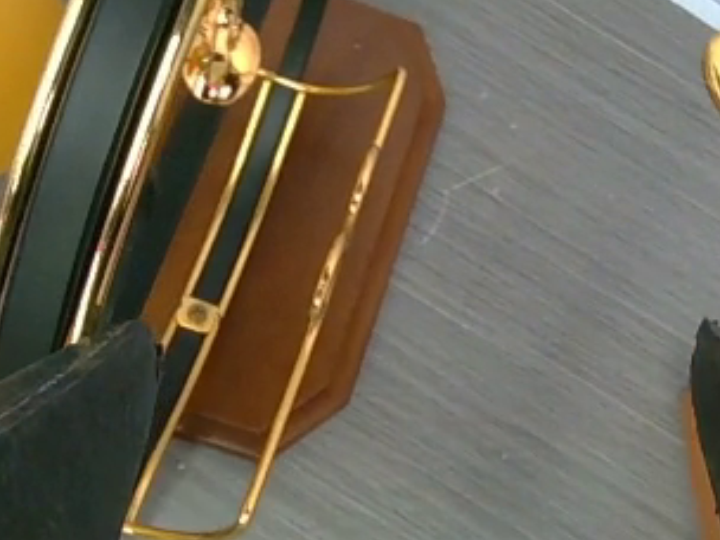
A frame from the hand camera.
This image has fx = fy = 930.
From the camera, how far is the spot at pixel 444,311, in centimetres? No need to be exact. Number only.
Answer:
42
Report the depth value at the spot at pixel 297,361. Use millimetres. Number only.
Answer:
398
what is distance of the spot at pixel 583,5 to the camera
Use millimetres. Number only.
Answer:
465
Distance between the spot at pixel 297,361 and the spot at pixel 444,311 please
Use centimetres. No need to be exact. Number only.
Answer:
7
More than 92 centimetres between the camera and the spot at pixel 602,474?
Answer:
no
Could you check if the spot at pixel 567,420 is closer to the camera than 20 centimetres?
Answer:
no
